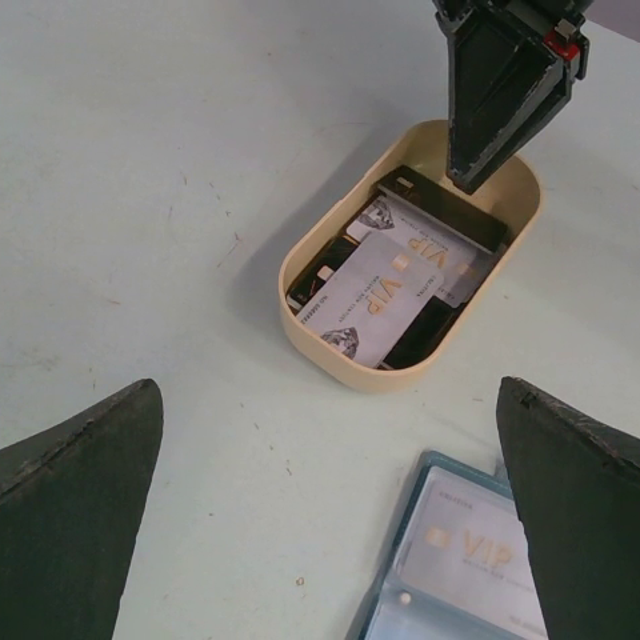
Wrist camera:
Operator: how far in front of the tool tip is the white credit card at pixel (362, 312), along the approach
Round it. Answer in a sentence.
Robot: The remaining forward travel before the fingers are even with the white credit card at pixel (362, 312) is 5in.
Operator: how far in front of the tool tip is the smooth beige oval tray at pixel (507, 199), along the approach
Round it. Answer in a sentence.
Robot: The remaining forward travel before the fingers are even with the smooth beige oval tray is 9in.
Operator: To center the gripper on the white credit card at pixel (362, 312), go left or right? Answer in a sentence.
Robot: The white credit card at pixel (362, 312) lies to the gripper's right.
Operator: Is the smooth beige oval tray to the gripper's left or to its right? Answer in a sentence.
Robot: With respect to the fingers, the smooth beige oval tray is located on the right.
